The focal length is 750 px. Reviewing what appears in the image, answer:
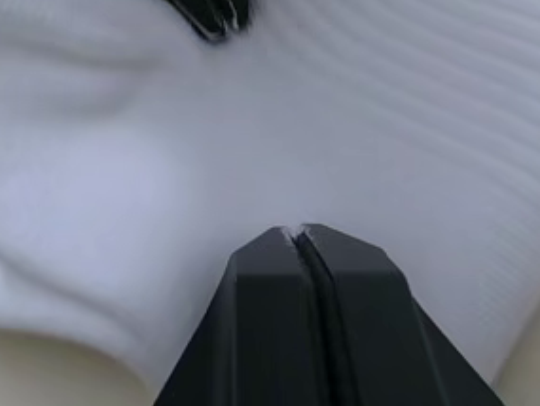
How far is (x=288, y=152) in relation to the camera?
112 mm

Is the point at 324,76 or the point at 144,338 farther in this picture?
the point at 324,76

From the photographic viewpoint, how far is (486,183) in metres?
0.100

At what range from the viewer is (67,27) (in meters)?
0.112

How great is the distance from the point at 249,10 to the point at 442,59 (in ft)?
0.112

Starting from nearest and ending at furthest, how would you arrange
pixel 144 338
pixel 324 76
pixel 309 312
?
pixel 309 312 < pixel 144 338 < pixel 324 76

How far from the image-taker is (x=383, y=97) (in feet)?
0.369

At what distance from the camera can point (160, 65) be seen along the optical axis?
11.8 cm

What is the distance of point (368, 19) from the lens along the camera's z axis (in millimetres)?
119

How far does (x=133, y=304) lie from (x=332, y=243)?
0.027m

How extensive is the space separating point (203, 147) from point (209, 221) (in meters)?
0.014

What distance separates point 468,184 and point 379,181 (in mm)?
12

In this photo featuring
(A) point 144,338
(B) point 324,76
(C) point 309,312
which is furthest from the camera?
(B) point 324,76

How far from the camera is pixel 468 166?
10.2cm

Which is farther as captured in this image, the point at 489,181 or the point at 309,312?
the point at 489,181

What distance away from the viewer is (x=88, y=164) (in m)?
0.107

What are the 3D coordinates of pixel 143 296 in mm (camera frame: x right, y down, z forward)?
(-16, 12, 93)

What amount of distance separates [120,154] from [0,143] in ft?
0.056

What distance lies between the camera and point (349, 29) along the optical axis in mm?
120

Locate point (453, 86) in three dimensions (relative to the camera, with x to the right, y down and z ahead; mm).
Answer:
(27, -17, 109)

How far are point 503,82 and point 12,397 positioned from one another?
0.082m

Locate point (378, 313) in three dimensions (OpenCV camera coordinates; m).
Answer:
(0.010, 0.010, 0.069)

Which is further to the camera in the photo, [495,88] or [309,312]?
[495,88]
